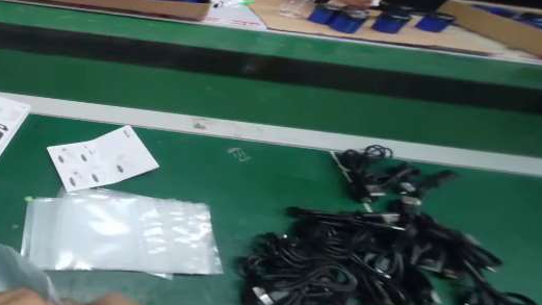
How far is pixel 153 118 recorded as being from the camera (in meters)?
0.41

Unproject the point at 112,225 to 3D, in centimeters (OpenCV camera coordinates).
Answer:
(-12.7, 9.1, 28.5)

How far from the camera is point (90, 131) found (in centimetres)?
34.3

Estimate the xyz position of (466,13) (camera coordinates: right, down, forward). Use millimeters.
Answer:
(521, -549, 1285)

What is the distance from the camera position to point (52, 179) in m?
0.28

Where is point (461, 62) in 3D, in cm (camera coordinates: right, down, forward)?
(37.2, -27.1, 97.7)

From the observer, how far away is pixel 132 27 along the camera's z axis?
0.59m

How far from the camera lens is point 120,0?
24.37 inches

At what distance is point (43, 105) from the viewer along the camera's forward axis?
32.8 cm

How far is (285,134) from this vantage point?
498mm

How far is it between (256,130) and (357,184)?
0.12m

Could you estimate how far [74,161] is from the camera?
30.6cm

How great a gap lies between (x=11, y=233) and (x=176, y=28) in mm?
612

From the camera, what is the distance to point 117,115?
379 mm
